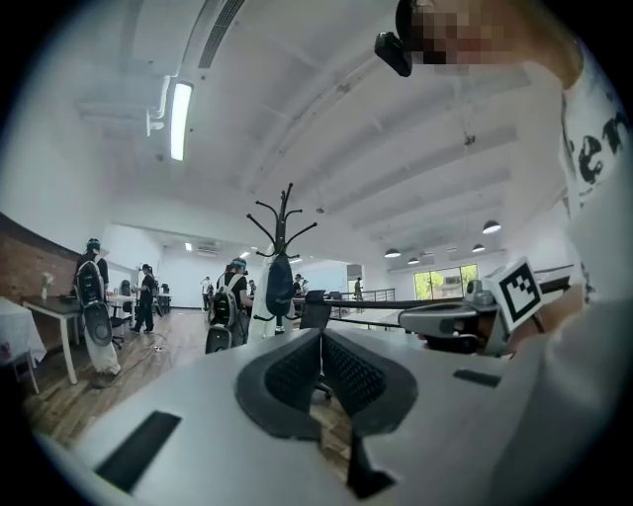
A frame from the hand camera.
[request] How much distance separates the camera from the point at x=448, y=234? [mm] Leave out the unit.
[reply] 4840
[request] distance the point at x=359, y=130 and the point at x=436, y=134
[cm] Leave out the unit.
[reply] 142.8
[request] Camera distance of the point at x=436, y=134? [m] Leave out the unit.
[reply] 1.793
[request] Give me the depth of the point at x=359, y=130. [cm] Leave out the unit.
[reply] 200.7
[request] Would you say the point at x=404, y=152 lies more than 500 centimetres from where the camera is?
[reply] No
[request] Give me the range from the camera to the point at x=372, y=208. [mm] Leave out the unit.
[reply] 4292
